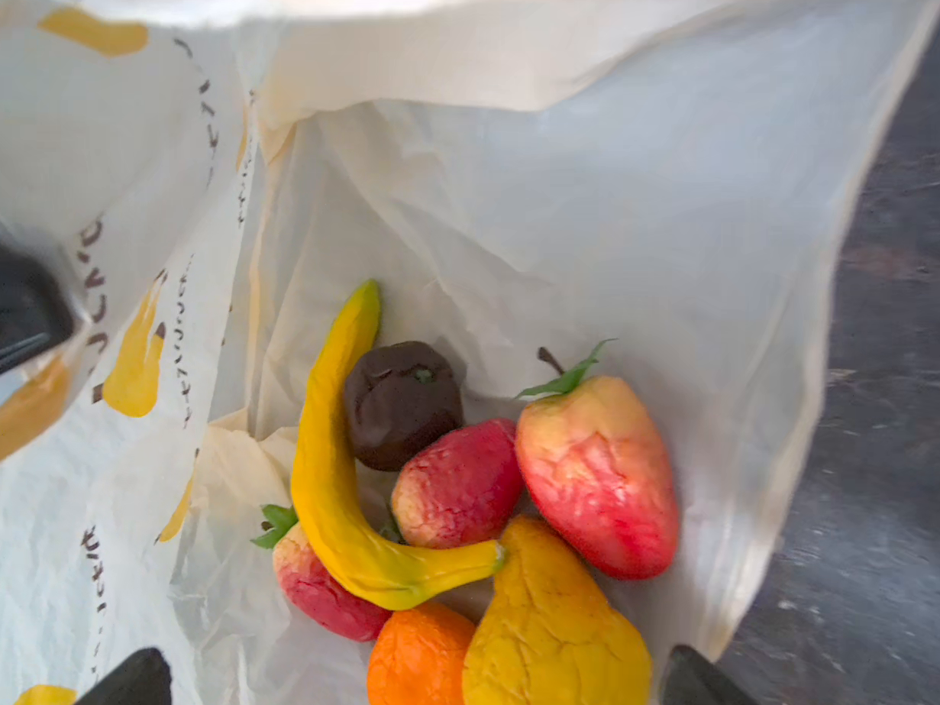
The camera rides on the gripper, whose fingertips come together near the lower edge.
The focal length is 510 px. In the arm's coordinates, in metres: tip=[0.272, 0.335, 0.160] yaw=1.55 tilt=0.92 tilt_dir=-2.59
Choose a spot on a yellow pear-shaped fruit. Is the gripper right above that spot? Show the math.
Yellow pear-shaped fruit: pixel (557, 660)
Going straight down, the gripper lands at: (600, 625)
Error right in the image ≈ -0.012 m
Error up in the image ≈ -0.009 m
Image right, in the arm's axes = (cos(yaw), sin(yaw)) = (cos(1.55), sin(1.55)) = (0.021, 1.000)
Image up, in the arm's axes = (-sin(yaw), cos(yaw)) = (-1.000, 0.021)
Move = error right * image right + error up * image up = -0.012 * (0.021, 1.000) + (-0.009) * (-1.000, 0.021) = (0.009, -0.012) m
New position = tip + move = (0.272, 0.335) + (0.009, -0.012) = (0.281, 0.323) m
Length of the move = sqrt(0.009^2 + (-0.012)^2) = 0.015 m
Lined up (within 0.02 m)? 0.015 < 0.02, so yes
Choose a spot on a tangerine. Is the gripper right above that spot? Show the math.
Tangerine: pixel (419, 683)
Going straight down, the gripper lands at: (600, 625)
Error right in the image ≈ -0.079 m
Error up in the image ≈ -0.028 m
Image right, in the arm's axes = (cos(yaw), sin(yaw)) = (cos(1.55), sin(1.55)) = (0.021, 1.000)
Image up, in the arm's axes = (-sin(yaw), cos(yaw)) = (-1.000, 0.021)
Move = error right * image right + error up * image up = -0.079 * (0.021, 1.000) + (-0.028) * (-1.000, 0.021) = (0.026, -0.080) m
New position = tip + move = (0.272, 0.335) + (0.026, -0.080) = (0.298, 0.255) m
Length of the move = sqrt(0.026^2 + (-0.080)^2) = 0.084 m
Lined up (within 0.02 m)? 0.084 >= 0.02, so no
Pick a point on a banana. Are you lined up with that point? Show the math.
Banana: pixel (330, 493)
Going straight down, the gripper lands at: (600, 625)
Error right in the image ≈ -0.117 m
Error up in the image ≈ 0.048 m
Image right, in the arm's axes = (cos(yaw), sin(yaw)) = (cos(1.55), sin(1.55)) = (0.021, 1.000)
Image up, in the arm's axes = (-sin(yaw), cos(yaw)) = (-1.000, 0.021)
Move = error right * image right + error up * image up = -0.117 * (0.021, 1.000) + 0.048 * (-1.000, 0.021) = (-0.050, -0.116) m
New position = tip + move = (0.272, 0.335) + (-0.050, -0.116) = (0.222, 0.219) m
Length of the move = sqrt((-0.050)^2 + (-0.116)^2) = 0.126 m
Lined up (within 0.02 m)? 0.126 >= 0.02, so no
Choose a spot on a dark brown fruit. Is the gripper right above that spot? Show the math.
Dark brown fruit: pixel (401, 401)
Going straight down, the gripper lands at: (600, 625)
Error right in the image ≈ -0.083 m
Error up in the image ≈ 0.087 m
Image right, in the arm's axes = (cos(yaw), sin(yaw)) = (cos(1.55), sin(1.55)) = (0.021, 1.000)
Image up, in the arm's axes = (-sin(yaw), cos(yaw)) = (-1.000, 0.021)
Move = error right * image right + error up * image up = -0.083 * (0.021, 1.000) + 0.087 * (-1.000, 0.021) = (-0.089, -0.081) m
New position = tip + move = (0.272, 0.335) + (-0.089, -0.081) = (0.183, 0.254) m
Length of the move = sqrt((-0.089)^2 + (-0.081)^2) = 0.120 m
Lined up (within 0.02 m)? 0.120 >= 0.02, so no
